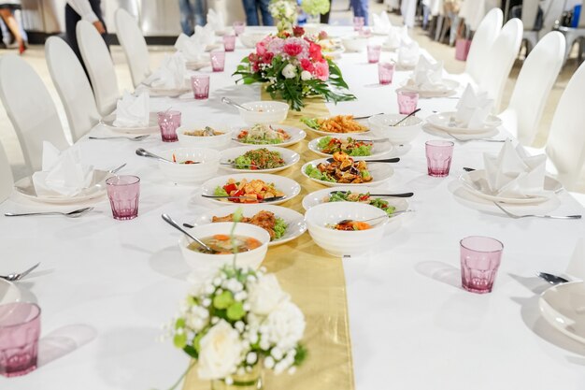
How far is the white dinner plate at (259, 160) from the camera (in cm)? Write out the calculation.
Edge pixels: (220, 158), (299, 158)
Physical span ≈ 23.0 cm
Span in the image = 299 − 220 = 79 px
Focal length ≈ 660 px
Depth = focal length × physical span ÷ span in the image = 660 × 23.0 ÷ 79 = 192.2 cm
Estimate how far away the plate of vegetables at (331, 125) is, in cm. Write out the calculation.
Edge pixels: (305, 125), (365, 125)
Physical span ≈ 20.1 cm
Span in the image = 365 − 305 = 60 px
Depth = focal length × physical span ÷ span in the image = 660 × 20.1 ÷ 60 = 221.1 cm
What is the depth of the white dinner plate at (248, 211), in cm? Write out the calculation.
Edge pixels: (184, 223), (305, 231)
Physical span ≈ 27.0 cm
Span in the image = √((305 − 184)² + (231 − 223)²) = 121 px
Depth = focal length × physical span ÷ span in the image = 660 × 27.0 ÷ 121 = 147.3 cm
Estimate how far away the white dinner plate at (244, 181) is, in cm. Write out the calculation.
Edge pixels: (200, 189), (301, 188)
Physical span ≈ 25.7 cm
Span in the image = √((301 − 200)² + (189 − 188)²) = 101 px
Depth = focal length × physical span ÷ span in the image = 660 × 25.7 ÷ 101 = 167.9 cm
